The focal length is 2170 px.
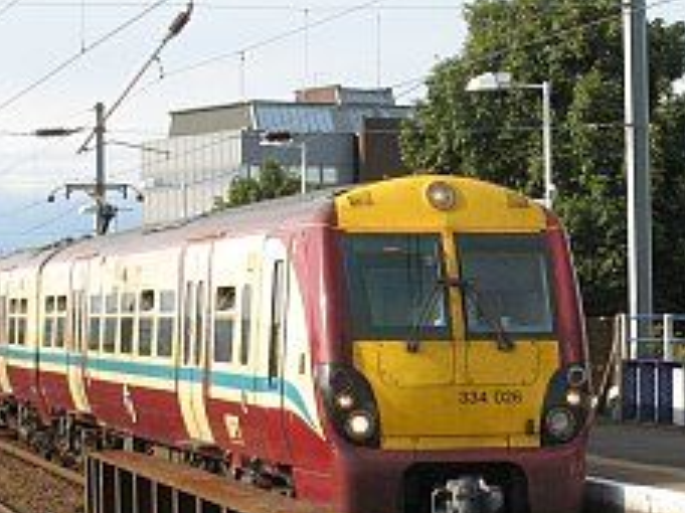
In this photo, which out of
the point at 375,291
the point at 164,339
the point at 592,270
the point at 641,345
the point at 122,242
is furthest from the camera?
the point at 592,270

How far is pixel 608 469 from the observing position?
18620mm

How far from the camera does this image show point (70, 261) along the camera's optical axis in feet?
85.5

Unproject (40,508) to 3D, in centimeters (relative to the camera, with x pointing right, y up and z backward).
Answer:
(-315, -264, -2297)

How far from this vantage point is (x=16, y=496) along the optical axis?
2444 cm

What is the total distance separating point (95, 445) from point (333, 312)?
37.3 feet

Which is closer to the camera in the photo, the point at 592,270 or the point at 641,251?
the point at 641,251

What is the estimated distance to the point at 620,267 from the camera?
42.5 m

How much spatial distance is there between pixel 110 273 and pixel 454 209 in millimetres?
8162

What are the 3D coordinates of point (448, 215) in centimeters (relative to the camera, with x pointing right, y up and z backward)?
(75, 29, -1542)

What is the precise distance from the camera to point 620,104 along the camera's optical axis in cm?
4361

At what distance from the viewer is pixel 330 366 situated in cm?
1462

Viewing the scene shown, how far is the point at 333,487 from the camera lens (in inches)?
573

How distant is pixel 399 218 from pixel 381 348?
41.8 inches

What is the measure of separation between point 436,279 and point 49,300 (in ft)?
41.8

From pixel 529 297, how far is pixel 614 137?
28597mm

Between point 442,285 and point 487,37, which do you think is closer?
point 442,285

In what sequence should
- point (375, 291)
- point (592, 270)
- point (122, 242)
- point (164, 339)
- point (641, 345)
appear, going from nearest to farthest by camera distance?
point (375, 291) → point (164, 339) → point (122, 242) → point (641, 345) → point (592, 270)

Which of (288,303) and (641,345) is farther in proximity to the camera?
(641,345)

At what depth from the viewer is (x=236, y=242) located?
56.7 feet

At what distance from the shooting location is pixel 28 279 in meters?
29.3

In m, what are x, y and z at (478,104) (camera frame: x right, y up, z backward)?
(2.90, 3.26, -46.33)

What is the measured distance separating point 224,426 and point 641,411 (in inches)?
414
